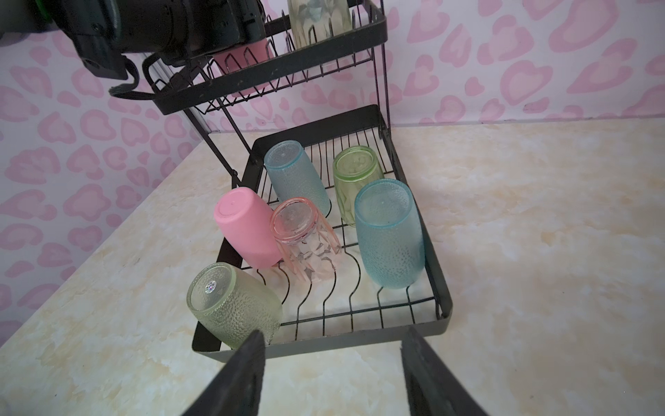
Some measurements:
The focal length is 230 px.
[request] is point [507, 282] closer than 14 cm to the camera
Return a boolean.
[reply] False
[request] depth from camera for point [554, 34]
Answer in centimetres. Answer in a sentence.
[reply] Point [554, 34] sits 36.7 cm from the camera.
[request] Estimate depth: point [451, 45]. Answer in centimetres. Answer in a sentence.
[reply] Point [451, 45] is at a depth of 42.4 cm.
[request] Guess how far point [444, 53] is from the lens. Answer in centimetres. Answer in a sentence.
[reply] The scene depth at point [444, 53] is 43.6 cm.
[request] What distance separates point [553, 304] from the camera? Answer in centimetres. Answer in a sentence.
[reply] From the lens, point [553, 304] is about 25.8 cm away.
